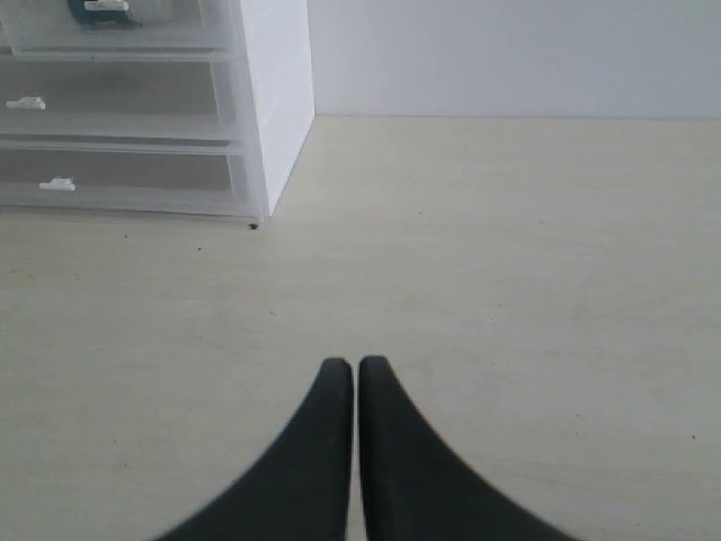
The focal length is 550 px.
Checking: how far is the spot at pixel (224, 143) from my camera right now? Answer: The spot at pixel (224, 143) sits about 45.3cm away.
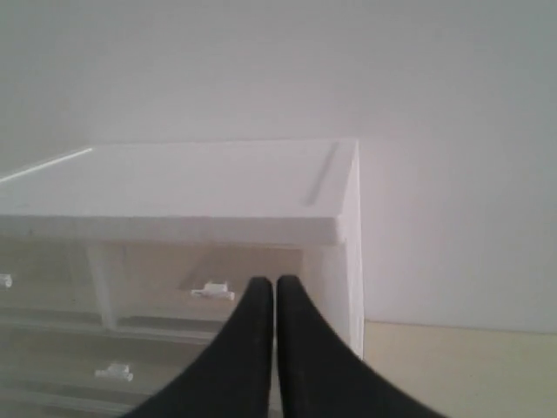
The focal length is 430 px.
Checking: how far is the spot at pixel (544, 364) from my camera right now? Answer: The spot at pixel (544, 364) sits about 45.8cm away.
